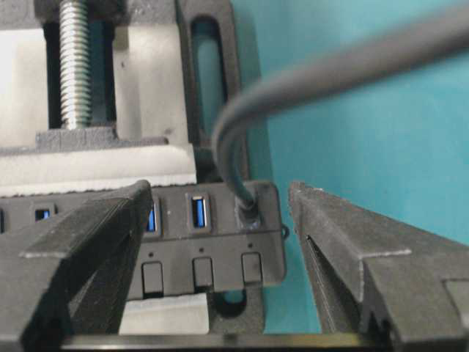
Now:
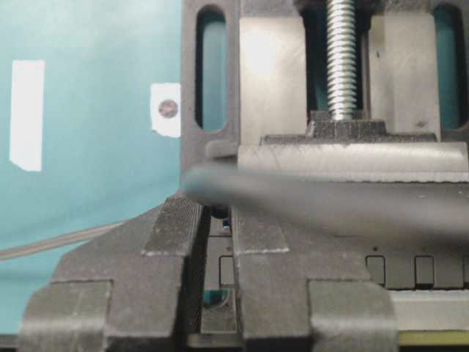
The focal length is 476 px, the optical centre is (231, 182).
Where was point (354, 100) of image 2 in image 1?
[88, 109]
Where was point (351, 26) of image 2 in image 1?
[83, 35]
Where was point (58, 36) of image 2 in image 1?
out of view
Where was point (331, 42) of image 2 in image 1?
[63, 50]
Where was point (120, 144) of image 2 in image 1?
out of view
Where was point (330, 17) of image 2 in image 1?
[62, 26]
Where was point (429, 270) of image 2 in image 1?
[157, 277]
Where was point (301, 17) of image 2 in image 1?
[42, 30]
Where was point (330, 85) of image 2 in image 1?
[62, 94]
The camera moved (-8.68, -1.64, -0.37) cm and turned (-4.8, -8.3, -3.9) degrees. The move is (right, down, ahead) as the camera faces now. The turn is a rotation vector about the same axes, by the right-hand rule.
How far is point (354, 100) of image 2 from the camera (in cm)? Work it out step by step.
In image 1: (88, 109)
Lens distortion: small
With the camera's turn undone = (88, 109) rotated by (4.8, 8.3, 3.9) degrees = (165, 63)
Shift in x = 165 - 354 = -189 px
Pixels from centre = 165 - 231 = -66 px
Depth = (focal length * move right - pixels from centre * move ahead) / shift = (476 * (-8.68) - (-66) * (-0.37)) / (-189) = (-4131.68 - 24.42) / (-189) = -4156.1 / (-189) = 22.0 cm
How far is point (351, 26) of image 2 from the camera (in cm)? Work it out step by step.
In image 1: (83, 35)
Lens distortion: small
With the camera's turn undone = (83, 35) rotated by (4.8, 8.3, 3.9) degrees = (164, -12)
Shift in x = 164 - 351 = -187 px
Pixels from centre = 164 - 231 = -67 px
Depth = (focal length * move right - pixels from centre * move ahead) / shift = (476 * (-8.68) - (-67) * (-0.37)) / (-187) = (-4131.68 - 24.79) / (-187) = -4156.47 / (-187) = 22.2 cm
